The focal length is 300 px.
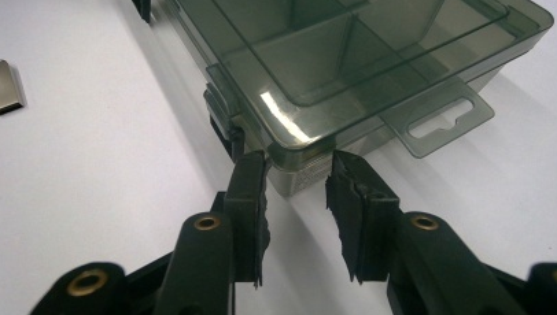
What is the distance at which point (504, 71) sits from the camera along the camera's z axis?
17.4 cm

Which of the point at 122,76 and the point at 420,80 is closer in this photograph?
the point at 420,80

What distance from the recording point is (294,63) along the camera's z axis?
113 mm

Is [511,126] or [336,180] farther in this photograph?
[511,126]

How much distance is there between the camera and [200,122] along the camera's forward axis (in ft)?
0.493

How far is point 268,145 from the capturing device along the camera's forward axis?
100mm

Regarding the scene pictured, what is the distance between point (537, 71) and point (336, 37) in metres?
0.137

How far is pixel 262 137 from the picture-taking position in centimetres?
10.2

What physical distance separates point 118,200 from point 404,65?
130 millimetres

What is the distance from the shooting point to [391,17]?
0.432 ft

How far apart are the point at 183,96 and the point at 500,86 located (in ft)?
0.578

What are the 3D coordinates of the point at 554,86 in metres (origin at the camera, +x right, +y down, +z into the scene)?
(0.155, -0.040, 0.169)

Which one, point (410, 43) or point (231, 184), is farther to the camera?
point (410, 43)

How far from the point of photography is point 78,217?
12.4 centimetres

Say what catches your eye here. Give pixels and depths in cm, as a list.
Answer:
- box (340, 54): 11.7 cm

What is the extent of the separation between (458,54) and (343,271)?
3.82 inches

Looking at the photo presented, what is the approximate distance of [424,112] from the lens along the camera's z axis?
0.373 ft

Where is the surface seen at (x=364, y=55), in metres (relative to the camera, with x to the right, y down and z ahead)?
(0.033, -0.040, 0.117)
